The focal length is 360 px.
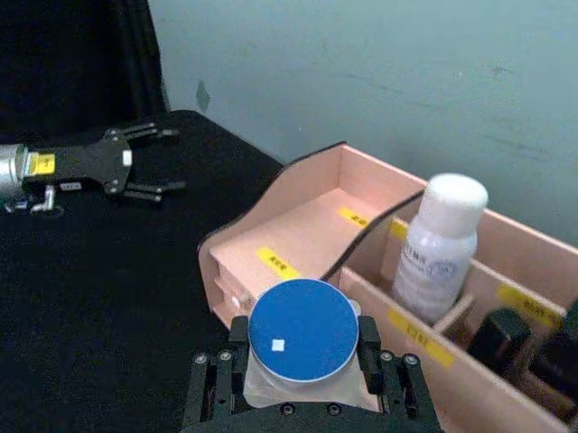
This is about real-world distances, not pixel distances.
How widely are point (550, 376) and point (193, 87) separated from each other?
820 mm

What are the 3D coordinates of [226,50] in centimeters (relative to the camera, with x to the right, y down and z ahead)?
(-11.2, -30.8, 65.3)

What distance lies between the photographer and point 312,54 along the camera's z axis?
19.18 inches

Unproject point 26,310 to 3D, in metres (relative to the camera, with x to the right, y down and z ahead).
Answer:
(-0.277, 0.100, 0.375)

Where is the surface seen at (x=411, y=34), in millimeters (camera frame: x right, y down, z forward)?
(129, -189, 366)

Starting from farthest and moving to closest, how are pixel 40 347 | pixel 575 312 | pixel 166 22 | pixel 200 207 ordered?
pixel 166 22
pixel 200 207
pixel 40 347
pixel 575 312

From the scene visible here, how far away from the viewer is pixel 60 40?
76.6 centimetres

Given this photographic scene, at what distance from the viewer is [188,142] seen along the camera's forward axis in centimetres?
71.4

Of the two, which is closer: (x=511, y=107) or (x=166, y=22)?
(x=511, y=107)

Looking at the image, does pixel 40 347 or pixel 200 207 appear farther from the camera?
pixel 200 207

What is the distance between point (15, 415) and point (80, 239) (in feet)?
0.748

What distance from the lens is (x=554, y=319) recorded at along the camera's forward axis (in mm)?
221

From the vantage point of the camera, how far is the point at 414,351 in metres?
0.245

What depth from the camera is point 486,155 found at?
1.157 ft

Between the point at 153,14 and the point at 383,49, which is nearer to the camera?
the point at 383,49

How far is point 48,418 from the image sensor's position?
0.288m

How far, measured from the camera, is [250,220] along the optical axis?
1.135 ft

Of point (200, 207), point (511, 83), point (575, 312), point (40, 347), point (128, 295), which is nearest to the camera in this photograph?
point (575, 312)

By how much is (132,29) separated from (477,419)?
972 millimetres

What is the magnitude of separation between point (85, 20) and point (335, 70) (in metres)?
0.646

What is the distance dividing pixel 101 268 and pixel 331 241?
0.929 ft

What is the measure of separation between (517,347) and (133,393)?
296 millimetres

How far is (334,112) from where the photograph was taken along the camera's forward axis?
0.496 m
